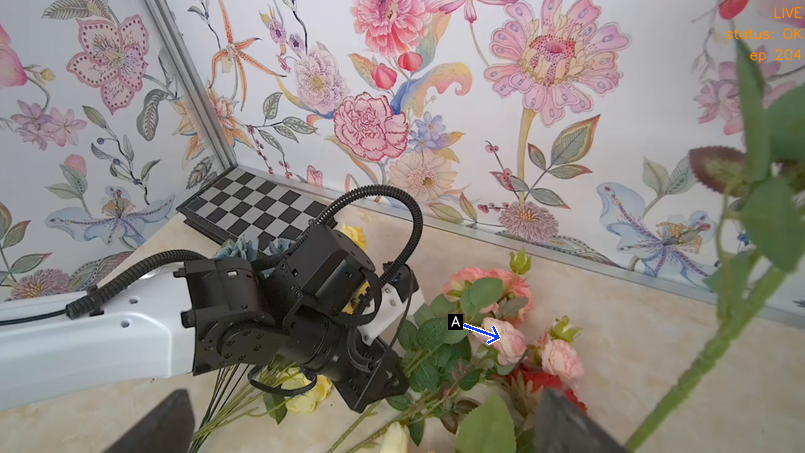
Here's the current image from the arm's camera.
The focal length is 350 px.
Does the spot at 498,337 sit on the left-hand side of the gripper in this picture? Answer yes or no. No.
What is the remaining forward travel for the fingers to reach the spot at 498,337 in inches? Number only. 9.5
